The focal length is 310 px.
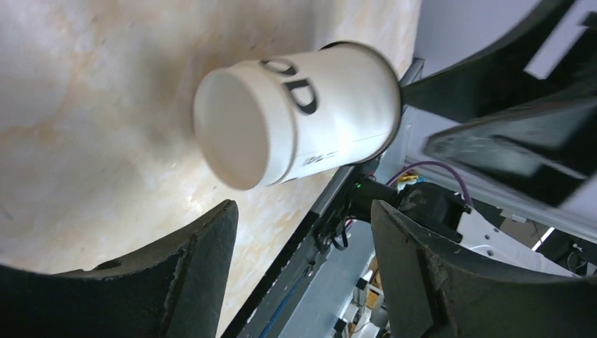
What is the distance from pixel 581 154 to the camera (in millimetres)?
158

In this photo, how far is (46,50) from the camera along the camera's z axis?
0.340 feet

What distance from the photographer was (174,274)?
0.08m

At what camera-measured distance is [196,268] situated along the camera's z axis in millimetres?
94

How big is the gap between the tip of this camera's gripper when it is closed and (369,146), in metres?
0.07

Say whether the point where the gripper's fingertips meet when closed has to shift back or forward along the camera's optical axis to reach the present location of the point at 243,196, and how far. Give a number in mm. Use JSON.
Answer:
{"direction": "forward", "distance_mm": 88}

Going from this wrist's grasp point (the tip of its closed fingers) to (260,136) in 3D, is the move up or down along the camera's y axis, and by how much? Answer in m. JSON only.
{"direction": "up", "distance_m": 0.033}

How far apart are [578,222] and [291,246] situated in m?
0.67

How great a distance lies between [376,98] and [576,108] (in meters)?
0.10

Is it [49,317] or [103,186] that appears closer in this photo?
[49,317]

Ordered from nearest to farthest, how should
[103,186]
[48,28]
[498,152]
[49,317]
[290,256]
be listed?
[49,317] < [48,28] < [103,186] < [498,152] < [290,256]

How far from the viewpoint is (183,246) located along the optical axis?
0.09 meters

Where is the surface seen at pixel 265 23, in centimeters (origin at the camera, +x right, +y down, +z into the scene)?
(-2.4, -9.1, 18.9)

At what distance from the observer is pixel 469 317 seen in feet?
0.20

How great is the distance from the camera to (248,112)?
0.14 metres

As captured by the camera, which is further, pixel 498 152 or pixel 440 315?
pixel 498 152

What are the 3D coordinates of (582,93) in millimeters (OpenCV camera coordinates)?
(137, -37, 148)

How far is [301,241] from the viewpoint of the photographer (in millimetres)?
382

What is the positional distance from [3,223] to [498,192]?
0.78m

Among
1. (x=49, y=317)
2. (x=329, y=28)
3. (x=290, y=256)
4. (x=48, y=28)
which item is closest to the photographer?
(x=49, y=317)

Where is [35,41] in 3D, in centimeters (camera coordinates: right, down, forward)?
(-9.0, -4.2, 10.1)

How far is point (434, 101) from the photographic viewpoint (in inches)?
9.11

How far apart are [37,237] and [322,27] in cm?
22.6

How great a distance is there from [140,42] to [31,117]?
5.0 centimetres

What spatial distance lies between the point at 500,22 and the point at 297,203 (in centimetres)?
44.0

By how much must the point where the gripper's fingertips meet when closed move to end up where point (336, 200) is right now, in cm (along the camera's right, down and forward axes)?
(4.5, 2.4, 27.0)

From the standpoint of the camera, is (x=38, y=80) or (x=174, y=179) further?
(x=174, y=179)
